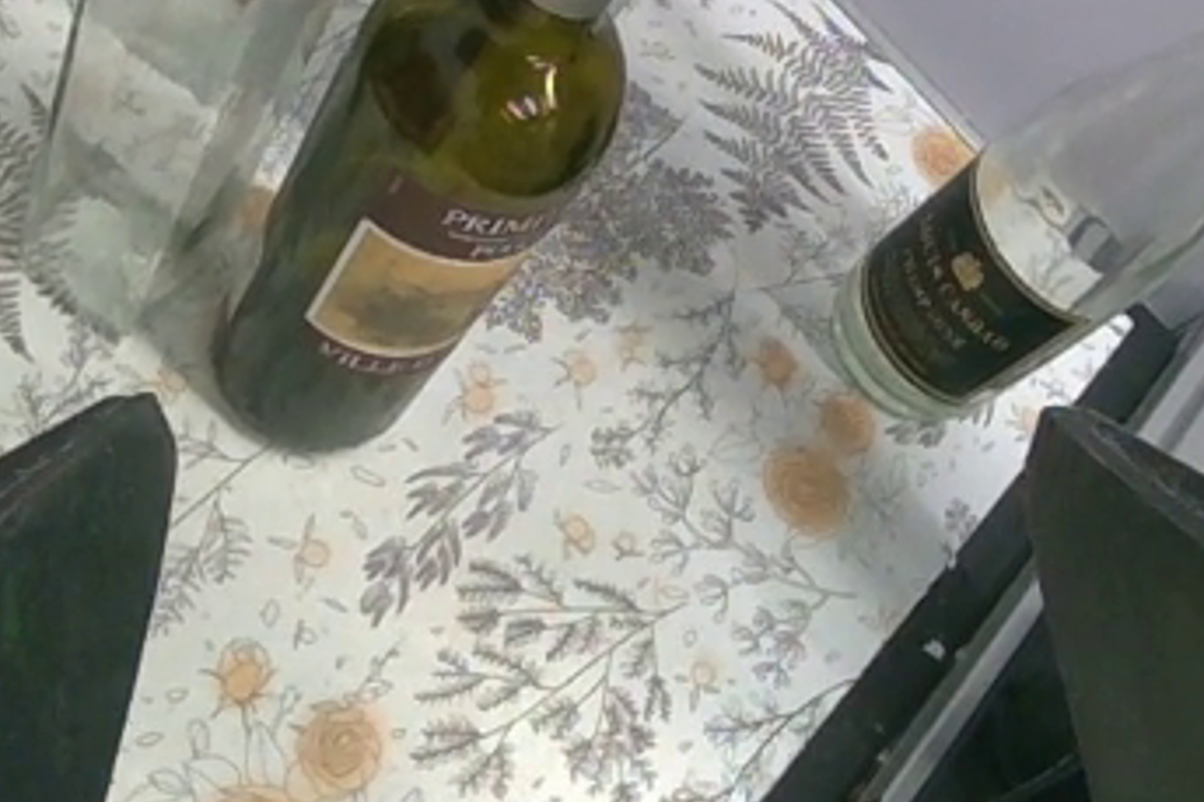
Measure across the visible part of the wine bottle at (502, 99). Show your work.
True size ≈ 7.0 cm
Edges: (359, 28), (603, 150)
Size in pixels = √((603 − 359)² + (150 − 28)²) = 273 px
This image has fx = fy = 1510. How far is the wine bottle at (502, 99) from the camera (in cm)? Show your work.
Depth = focal length × true size ÷ size in pixels = 1510 × 7.0 ÷ 273 = 38.7 cm
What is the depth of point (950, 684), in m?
0.597
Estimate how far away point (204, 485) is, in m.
0.502
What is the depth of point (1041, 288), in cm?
56.5
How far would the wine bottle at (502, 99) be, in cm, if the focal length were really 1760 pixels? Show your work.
Depth = focal length × true size ÷ size in pixels = 1760 × 7.0 ÷ 273 = 45.1 cm
